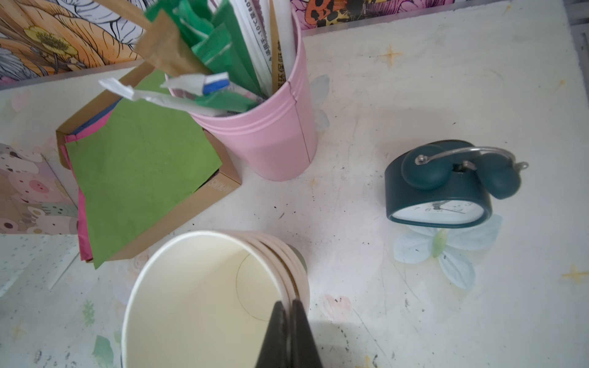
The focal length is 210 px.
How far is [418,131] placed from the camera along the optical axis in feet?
0.857

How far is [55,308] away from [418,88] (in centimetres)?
62.1

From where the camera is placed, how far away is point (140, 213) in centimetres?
25.3

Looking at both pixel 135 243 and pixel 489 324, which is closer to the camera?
pixel 489 324

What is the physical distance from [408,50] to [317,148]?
0.177 meters

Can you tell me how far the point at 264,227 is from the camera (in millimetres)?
280

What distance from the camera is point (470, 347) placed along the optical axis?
0.708ft

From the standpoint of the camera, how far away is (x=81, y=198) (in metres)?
0.293

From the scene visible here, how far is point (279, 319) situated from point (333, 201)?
7.89 inches

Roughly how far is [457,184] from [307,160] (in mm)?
150

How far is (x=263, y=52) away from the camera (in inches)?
6.90

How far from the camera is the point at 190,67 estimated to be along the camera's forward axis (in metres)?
0.080

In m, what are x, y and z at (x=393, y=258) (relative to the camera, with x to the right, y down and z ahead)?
(0.123, 0.071, 0.243)

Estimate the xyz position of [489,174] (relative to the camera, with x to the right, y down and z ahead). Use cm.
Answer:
(15.2, -1.5, 15.7)

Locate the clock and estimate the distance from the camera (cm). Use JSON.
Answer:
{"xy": [439, 191], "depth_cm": 17.0}

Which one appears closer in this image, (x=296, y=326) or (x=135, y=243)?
(x=296, y=326)

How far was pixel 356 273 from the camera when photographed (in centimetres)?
24.9

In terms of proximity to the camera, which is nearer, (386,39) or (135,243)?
(135,243)
